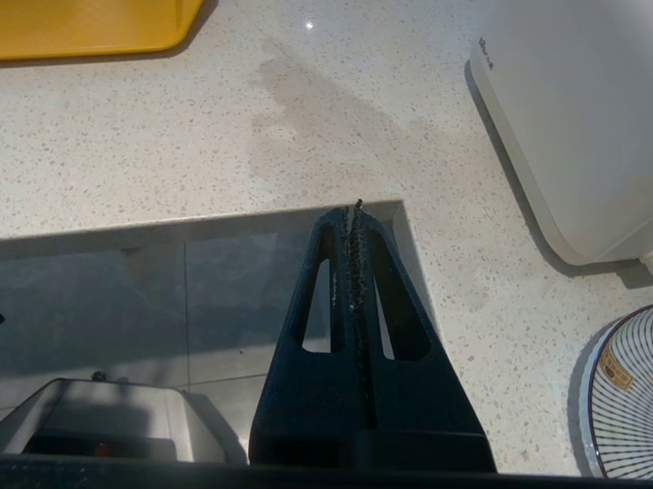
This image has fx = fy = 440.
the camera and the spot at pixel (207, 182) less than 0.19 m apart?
No.
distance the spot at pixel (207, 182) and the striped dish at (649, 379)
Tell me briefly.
I get 0.344 m.
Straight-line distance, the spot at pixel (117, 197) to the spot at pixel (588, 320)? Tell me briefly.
Somewhere around 0.362 m.
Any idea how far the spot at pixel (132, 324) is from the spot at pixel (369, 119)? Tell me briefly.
Around 0.950 m.
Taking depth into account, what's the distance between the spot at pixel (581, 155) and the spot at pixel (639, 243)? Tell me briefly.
Estimated: 0.067 m.
